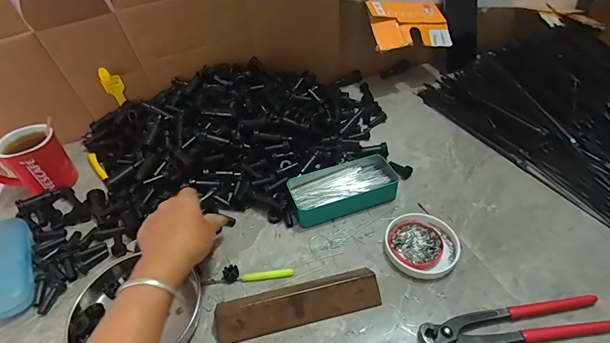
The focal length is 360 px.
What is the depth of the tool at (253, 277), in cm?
43.2
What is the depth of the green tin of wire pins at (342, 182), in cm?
51.1
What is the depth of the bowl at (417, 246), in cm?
45.8
